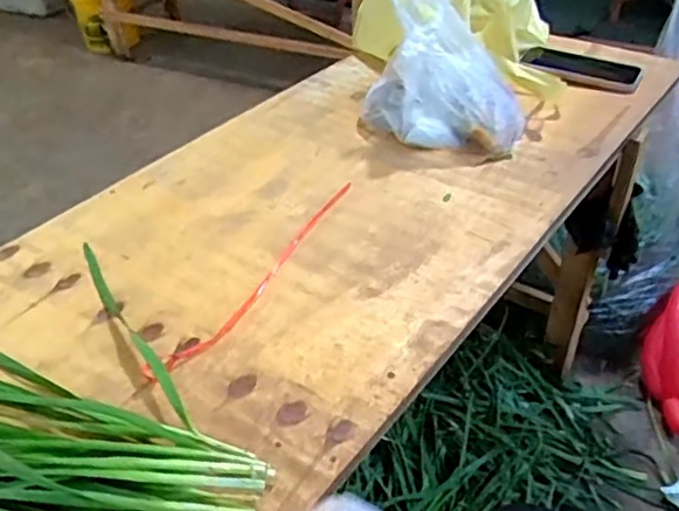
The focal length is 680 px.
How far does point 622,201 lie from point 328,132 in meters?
0.435

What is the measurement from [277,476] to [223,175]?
0.437m

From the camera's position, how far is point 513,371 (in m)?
1.249

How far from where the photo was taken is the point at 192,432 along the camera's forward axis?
1.605ft

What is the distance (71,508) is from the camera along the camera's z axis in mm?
425

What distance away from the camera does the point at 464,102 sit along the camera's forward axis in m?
0.805

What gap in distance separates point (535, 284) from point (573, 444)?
0.958 feet

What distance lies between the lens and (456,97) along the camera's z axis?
803 millimetres

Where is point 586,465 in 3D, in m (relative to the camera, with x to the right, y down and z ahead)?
(0.416, 0.355, 1.153)

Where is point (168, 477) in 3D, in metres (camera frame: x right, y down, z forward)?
(-0.112, 0.146, 0.448)

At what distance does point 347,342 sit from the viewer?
579 mm

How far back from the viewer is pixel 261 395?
534 millimetres

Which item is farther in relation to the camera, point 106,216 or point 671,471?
point 671,471

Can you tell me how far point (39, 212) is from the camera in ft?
6.573

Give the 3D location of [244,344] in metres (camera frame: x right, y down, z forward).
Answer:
(-0.081, 0.076, 0.584)

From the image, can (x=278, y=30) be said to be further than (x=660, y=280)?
Yes

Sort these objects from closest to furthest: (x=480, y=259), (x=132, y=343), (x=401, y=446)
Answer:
(x=132, y=343)
(x=480, y=259)
(x=401, y=446)

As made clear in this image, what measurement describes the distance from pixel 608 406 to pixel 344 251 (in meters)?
0.809

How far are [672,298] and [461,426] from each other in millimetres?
486

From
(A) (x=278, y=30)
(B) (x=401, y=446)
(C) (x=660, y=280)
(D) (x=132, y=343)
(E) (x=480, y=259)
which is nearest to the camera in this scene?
(D) (x=132, y=343)

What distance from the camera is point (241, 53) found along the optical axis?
9.065 ft

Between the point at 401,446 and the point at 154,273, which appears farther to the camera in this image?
the point at 401,446

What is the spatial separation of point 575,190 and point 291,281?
0.328 meters
